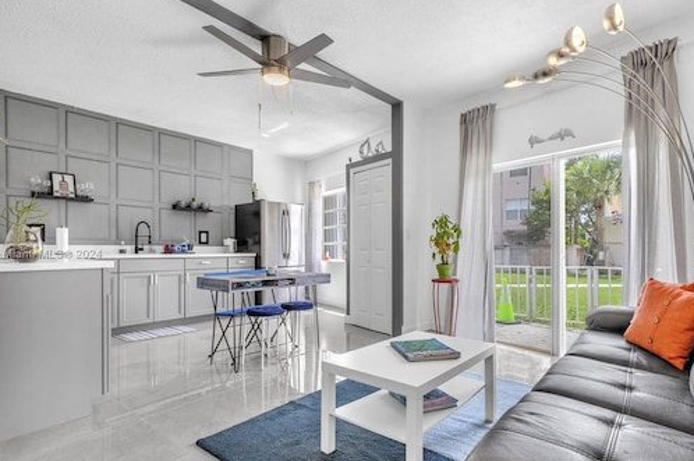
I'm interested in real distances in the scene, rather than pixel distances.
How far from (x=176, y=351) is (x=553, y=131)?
14.0 ft

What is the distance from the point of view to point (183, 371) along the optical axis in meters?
3.20

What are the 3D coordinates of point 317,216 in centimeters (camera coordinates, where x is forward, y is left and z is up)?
(708, 53, 24)

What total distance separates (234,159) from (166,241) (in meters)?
1.73

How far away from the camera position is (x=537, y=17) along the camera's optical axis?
9.43 ft

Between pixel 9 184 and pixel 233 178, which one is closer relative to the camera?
pixel 9 184

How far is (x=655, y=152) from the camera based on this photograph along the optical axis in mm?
2812

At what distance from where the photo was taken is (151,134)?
18.3 ft

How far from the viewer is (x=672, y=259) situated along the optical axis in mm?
2716

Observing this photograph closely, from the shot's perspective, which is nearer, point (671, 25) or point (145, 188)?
point (671, 25)

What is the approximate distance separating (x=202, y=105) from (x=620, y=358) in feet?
15.7

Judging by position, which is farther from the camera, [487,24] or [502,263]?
[502,263]

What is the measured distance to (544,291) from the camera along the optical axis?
148 inches

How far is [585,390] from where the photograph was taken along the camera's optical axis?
138 cm

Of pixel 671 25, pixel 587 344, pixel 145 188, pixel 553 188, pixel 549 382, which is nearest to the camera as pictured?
pixel 549 382

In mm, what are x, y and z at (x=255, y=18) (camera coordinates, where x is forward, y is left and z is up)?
(3023, 679, 1591)

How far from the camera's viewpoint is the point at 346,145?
21.2 ft

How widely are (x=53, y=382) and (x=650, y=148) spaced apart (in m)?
4.37

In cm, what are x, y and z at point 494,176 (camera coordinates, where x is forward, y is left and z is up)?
(411, -162, 59)

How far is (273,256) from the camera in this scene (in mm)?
6023

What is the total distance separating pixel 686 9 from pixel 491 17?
54.8 inches

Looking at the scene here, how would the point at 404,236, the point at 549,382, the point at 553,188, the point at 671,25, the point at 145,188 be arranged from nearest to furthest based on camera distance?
the point at 549,382
the point at 671,25
the point at 553,188
the point at 404,236
the point at 145,188

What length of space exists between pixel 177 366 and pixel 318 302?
383 cm
